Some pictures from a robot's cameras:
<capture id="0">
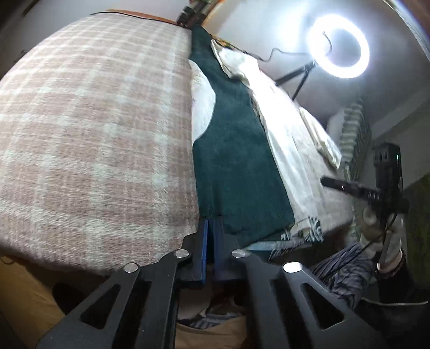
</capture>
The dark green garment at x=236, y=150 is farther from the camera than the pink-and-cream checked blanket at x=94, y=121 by 8.1 cm.
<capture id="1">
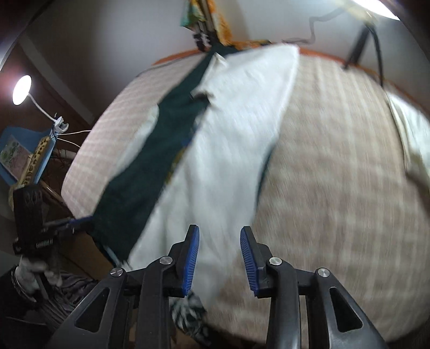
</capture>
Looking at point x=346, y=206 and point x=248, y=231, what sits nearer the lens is point x=248, y=231.
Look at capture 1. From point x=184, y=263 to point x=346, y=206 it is 19.5 cm.
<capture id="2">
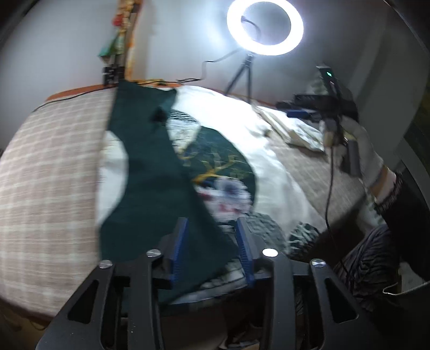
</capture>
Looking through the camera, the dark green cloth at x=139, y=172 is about 21.9 cm away.
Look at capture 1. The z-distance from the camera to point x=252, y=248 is 8.9 cm.
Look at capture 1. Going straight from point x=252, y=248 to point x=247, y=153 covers 14.8 cm.
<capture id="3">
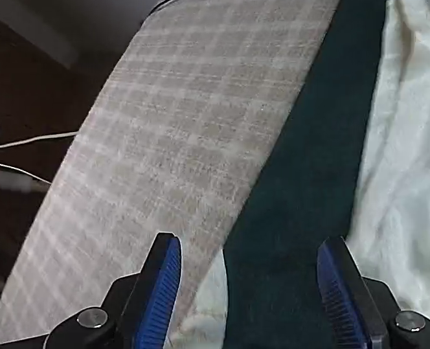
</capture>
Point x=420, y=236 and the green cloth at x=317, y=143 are 8.8 cm apart.
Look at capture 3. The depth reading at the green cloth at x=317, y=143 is 23.1 cm.
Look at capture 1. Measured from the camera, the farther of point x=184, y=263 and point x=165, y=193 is point x=165, y=193.
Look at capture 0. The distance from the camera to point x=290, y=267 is 6.4 cm.
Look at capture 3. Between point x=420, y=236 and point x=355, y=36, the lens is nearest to point x=420, y=236.
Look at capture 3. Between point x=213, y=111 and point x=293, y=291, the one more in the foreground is point x=293, y=291.
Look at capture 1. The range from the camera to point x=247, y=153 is 21.3 cm.
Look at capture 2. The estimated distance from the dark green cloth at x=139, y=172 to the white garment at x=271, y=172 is 24.4 cm.
